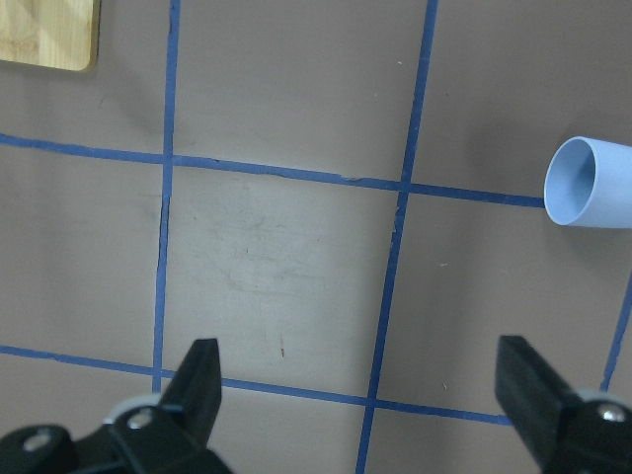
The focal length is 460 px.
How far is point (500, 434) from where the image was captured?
503 mm

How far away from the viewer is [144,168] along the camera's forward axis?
46.7cm

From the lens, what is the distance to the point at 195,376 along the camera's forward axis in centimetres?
12.0

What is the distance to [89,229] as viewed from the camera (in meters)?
0.484

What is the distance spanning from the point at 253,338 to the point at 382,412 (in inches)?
6.42

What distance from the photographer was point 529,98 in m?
0.431

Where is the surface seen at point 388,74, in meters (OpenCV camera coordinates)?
(0.061, -0.151, 0.435)

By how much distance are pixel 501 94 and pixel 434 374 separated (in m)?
0.291

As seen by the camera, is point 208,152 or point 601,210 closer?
point 601,210

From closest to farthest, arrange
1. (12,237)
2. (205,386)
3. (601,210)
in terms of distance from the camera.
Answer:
(205,386)
(601,210)
(12,237)

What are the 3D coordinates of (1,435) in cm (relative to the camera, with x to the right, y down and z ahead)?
(-38.2, 23.8, 54.2)

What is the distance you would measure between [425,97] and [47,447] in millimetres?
415

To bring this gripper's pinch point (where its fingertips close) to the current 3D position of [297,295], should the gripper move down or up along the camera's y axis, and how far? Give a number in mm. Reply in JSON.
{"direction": "down", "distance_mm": 25}

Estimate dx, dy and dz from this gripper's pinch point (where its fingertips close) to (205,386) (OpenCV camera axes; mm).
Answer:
(-44, 3, -31)

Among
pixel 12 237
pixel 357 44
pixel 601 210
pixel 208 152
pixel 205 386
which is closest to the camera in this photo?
pixel 205 386

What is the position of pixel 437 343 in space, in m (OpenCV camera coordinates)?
(0.120, 0.113, 0.485)

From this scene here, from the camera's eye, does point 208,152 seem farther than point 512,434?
No

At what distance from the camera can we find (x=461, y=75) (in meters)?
0.431

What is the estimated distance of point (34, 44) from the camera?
44.5 cm

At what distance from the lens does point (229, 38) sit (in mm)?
437

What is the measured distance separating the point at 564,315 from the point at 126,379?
1.559 ft

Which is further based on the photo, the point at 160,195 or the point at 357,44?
the point at 160,195

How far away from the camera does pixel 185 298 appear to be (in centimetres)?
49.3

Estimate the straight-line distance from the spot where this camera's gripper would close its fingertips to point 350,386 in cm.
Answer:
36.5

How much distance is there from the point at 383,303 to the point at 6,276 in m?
0.409

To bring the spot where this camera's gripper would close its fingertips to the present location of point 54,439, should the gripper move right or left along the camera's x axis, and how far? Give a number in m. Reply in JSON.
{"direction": "left", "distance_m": 0.066}

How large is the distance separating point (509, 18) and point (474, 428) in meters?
0.416
